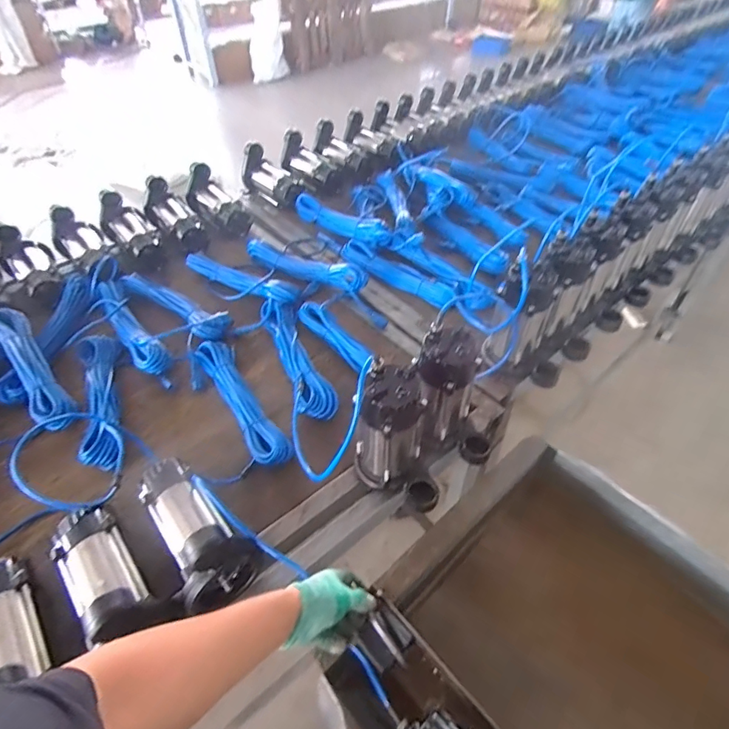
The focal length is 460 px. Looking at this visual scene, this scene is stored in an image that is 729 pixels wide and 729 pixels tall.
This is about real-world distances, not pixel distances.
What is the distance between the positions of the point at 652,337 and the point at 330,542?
1.944 metres

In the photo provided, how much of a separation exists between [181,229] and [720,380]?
1.889m

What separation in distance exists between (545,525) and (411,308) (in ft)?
1.931

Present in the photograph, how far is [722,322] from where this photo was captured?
2240mm

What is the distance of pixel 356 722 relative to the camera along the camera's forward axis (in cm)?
71.7

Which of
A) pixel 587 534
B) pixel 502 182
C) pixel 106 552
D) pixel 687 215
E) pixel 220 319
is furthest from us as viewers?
pixel 502 182

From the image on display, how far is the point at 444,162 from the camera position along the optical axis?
1.540 m

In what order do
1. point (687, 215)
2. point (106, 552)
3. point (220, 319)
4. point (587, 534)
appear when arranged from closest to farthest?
point (106, 552) < point (587, 534) < point (220, 319) < point (687, 215)

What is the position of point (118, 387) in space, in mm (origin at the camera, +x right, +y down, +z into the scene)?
(-505, 47, 936)

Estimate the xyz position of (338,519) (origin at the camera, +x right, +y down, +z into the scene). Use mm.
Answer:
(-43, 261, 767)

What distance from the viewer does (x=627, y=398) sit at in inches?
70.95

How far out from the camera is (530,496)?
854 mm

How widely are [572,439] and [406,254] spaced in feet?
3.710

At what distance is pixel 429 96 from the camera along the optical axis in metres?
1.748

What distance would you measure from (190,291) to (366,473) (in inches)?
27.19

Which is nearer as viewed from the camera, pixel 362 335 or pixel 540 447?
pixel 540 447

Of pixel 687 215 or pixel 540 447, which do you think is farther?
pixel 687 215

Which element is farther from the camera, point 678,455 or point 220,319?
point 678,455

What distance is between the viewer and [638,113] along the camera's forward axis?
5.670ft

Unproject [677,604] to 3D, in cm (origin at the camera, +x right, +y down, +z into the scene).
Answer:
(48.6, 37.3, 70.7)

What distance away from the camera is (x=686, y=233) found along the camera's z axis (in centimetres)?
122.2

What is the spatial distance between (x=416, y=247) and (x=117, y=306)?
0.746m

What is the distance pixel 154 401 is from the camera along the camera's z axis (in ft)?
3.073
